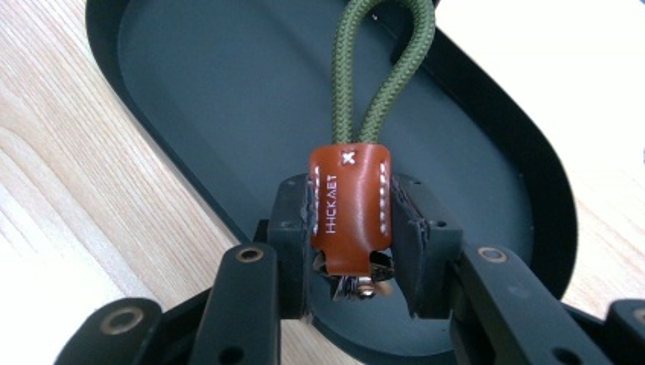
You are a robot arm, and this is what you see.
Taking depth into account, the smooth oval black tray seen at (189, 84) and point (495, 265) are 188 mm apart.
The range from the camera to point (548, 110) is 209 mm.
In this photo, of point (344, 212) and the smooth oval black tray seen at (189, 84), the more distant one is the smooth oval black tray seen at (189, 84).
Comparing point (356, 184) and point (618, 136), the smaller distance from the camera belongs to point (356, 184).
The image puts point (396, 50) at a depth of 204 mm.
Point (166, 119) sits 190 mm from the camera.
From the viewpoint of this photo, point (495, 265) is 67 mm away.
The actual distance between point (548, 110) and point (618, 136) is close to 47 mm.
